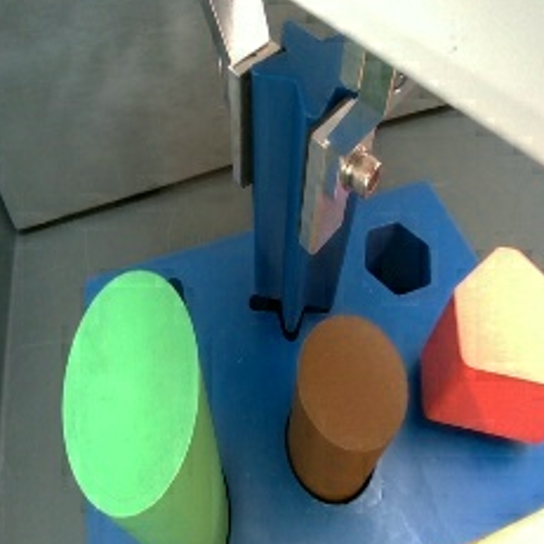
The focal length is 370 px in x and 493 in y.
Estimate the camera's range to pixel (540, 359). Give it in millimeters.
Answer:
around 141 millimeters
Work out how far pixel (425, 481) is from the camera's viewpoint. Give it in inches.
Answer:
around 6.6 inches
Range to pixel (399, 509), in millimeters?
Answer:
around 162 millimeters
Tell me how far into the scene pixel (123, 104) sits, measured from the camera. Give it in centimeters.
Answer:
around 29.6 centimeters
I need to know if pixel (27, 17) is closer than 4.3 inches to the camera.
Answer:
nope
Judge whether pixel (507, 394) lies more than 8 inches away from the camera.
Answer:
nope
